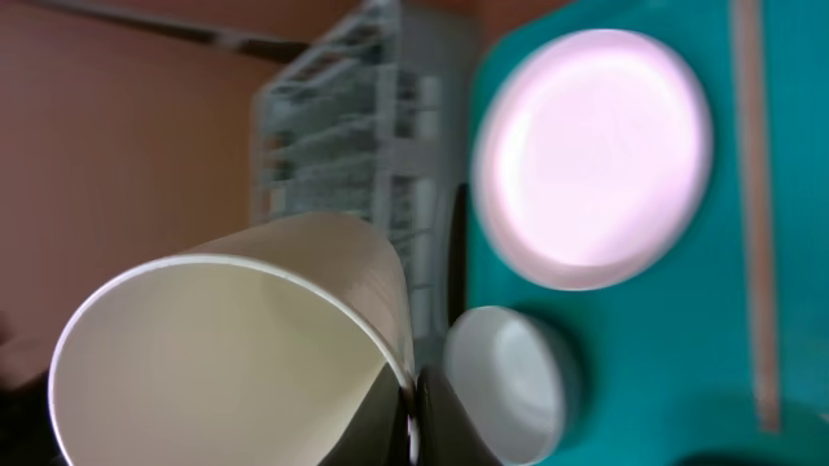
How far back from the lens is the round white plate @ (593,143)?
(A) 12.1 inches (B) 50.6 inches (C) 24.8 inches
A
The round white plate @ (593,143) width?
(A) 3.7 inches (B) 7.1 inches
B
